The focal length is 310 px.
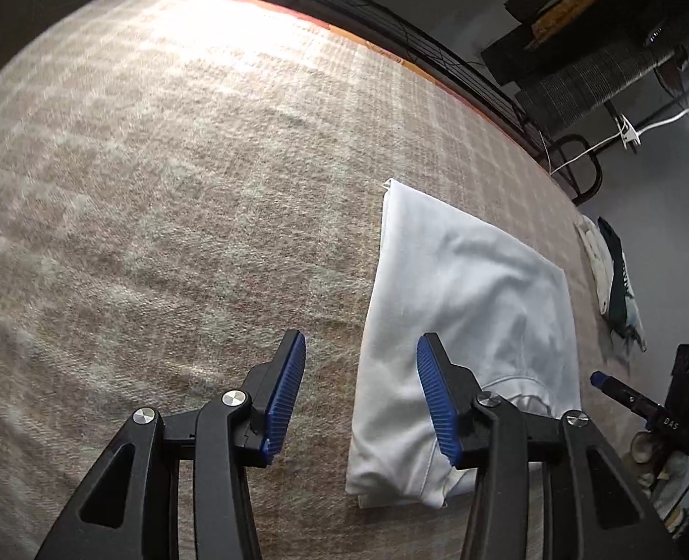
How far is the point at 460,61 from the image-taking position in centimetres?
78.1

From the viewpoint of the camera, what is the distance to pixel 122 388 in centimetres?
10.3

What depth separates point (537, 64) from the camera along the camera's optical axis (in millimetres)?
559

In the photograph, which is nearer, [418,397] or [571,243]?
[418,397]

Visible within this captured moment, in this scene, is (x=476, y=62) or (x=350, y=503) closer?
(x=350, y=503)

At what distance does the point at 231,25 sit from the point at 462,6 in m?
1.198

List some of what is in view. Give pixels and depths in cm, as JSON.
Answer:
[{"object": "brown plaid blanket", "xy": [156, 194], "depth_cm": 14.1}, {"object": "white garment", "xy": [464, 316], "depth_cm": 19.7}]

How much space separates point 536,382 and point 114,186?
33.3 centimetres

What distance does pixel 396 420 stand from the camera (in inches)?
5.93

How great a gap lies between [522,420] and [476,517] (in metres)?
0.030

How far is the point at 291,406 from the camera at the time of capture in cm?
9.3

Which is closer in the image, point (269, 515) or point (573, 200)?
point (269, 515)

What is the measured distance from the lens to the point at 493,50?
711 millimetres

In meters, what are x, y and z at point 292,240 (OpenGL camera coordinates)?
(-0.029, 0.022, -0.170)

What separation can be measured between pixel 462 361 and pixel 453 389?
10.9cm

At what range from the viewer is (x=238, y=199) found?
0.163 metres

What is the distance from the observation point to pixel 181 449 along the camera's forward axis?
67 millimetres

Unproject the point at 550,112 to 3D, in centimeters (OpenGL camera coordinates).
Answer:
(49.3, 39.8, -54.1)
